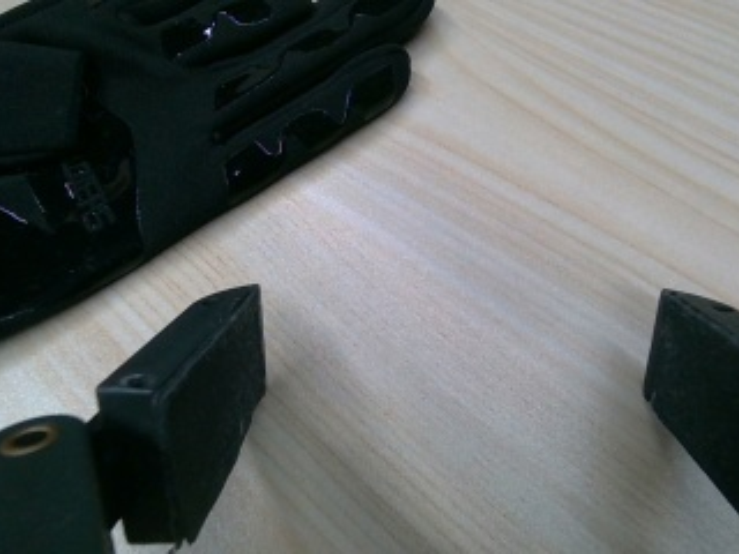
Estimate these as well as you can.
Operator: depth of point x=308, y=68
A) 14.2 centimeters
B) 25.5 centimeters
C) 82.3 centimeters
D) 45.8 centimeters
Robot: A
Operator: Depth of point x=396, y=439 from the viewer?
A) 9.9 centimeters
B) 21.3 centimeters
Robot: A
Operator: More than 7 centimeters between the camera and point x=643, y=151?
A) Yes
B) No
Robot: A
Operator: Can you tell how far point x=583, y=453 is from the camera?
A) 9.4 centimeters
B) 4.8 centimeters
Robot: A
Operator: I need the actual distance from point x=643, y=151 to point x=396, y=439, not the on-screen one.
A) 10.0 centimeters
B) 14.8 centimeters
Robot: A
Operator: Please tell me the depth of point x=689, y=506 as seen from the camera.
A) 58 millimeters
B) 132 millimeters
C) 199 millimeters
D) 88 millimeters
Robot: D
